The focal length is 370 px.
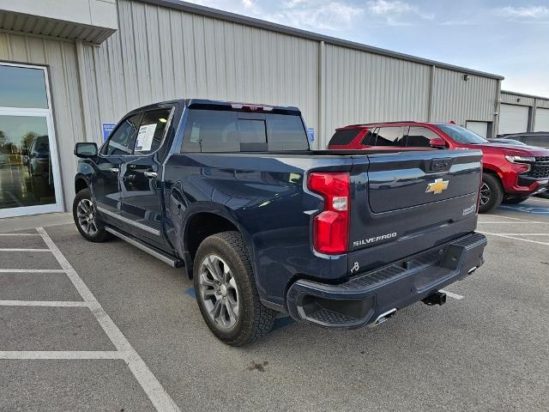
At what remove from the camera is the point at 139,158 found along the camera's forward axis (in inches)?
146

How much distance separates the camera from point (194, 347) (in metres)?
2.76

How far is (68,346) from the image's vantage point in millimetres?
2762

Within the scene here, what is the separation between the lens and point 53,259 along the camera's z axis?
4.88 metres

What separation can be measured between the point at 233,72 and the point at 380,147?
15.4ft

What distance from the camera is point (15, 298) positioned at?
3.63m

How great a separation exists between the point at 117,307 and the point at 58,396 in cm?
124

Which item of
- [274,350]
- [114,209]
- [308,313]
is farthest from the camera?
[114,209]

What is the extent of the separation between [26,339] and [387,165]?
117 inches

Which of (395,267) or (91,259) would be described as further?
(91,259)

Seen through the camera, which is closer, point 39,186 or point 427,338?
point 427,338

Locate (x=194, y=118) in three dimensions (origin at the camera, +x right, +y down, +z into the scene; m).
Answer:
(-0.74, -0.81, 3.40)

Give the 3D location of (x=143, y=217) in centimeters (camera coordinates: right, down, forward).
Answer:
(-133, 12, 373)

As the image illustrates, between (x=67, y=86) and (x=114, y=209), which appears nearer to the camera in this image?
(x=114, y=209)

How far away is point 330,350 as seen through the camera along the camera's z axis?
2736 mm

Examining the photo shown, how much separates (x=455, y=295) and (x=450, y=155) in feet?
5.74

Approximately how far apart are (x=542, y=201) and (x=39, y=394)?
453 inches

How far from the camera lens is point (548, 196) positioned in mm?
9734

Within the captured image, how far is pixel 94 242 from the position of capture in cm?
558

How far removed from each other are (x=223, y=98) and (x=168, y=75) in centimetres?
161

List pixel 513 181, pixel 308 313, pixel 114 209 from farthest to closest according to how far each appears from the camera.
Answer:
pixel 513 181, pixel 114 209, pixel 308 313

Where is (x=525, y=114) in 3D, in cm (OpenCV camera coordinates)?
(1671, -608, 2453)

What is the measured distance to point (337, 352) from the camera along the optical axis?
2.71 m
